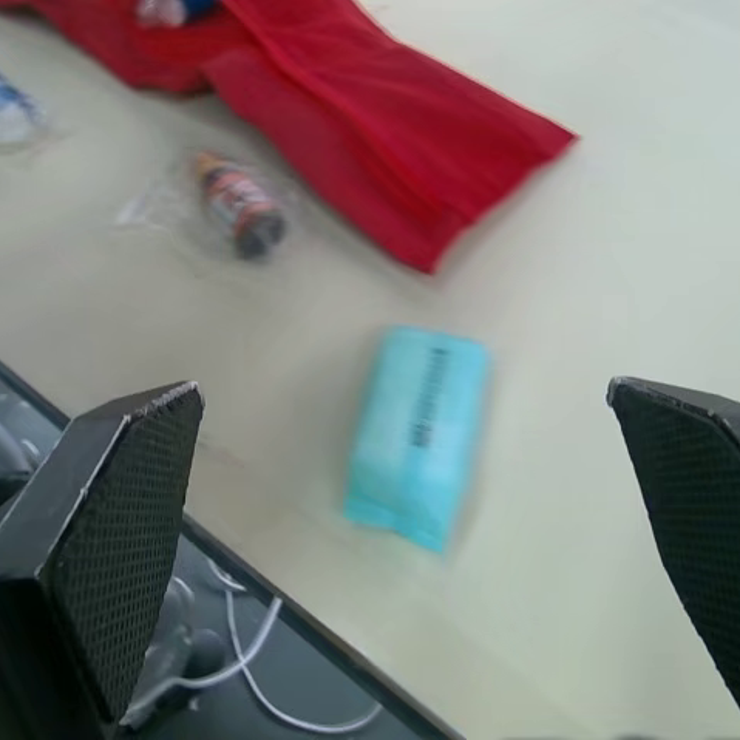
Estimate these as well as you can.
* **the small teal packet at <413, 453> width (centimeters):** 4.4
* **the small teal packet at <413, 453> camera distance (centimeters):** 22.1
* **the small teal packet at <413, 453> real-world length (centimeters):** 8.3
